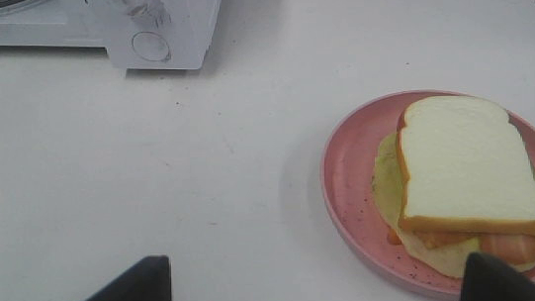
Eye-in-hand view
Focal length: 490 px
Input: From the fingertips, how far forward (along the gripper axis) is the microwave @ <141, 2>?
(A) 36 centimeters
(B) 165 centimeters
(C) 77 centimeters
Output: (A) 36 centimeters
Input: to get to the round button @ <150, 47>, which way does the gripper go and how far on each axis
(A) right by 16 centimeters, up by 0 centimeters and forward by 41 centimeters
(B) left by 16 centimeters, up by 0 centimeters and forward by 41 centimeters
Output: (B) left by 16 centimeters, up by 0 centimeters and forward by 41 centimeters
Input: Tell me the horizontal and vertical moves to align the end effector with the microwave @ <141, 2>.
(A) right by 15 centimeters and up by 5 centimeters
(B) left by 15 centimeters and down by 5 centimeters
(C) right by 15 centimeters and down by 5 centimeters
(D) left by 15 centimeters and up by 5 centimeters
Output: (D) left by 15 centimeters and up by 5 centimeters
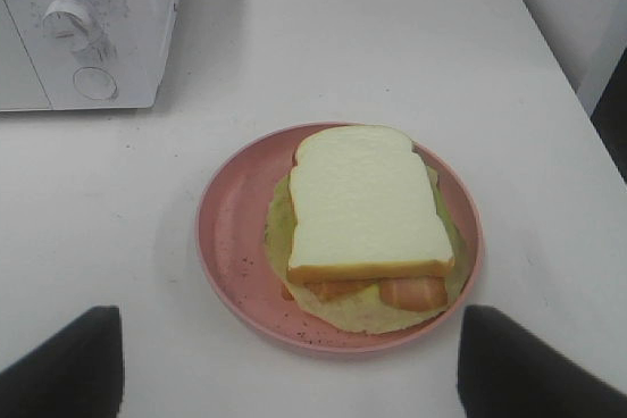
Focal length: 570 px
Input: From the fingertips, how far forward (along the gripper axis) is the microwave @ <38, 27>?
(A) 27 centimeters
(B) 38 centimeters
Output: (B) 38 centimeters
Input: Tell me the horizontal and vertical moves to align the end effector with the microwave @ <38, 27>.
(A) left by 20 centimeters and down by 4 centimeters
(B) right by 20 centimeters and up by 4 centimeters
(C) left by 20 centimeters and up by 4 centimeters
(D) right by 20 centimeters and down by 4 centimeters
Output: (C) left by 20 centimeters and up by 4 centimeters
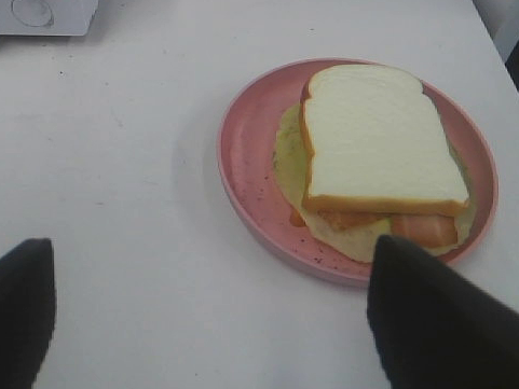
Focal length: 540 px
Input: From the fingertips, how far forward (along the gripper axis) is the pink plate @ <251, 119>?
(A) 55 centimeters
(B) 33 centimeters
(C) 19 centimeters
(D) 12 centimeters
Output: (B) 33 centimeters
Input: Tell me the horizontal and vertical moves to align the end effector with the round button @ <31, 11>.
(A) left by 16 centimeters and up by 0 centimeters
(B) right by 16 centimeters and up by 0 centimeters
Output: (A) left by 16 centimeters and up by 0 centimeters
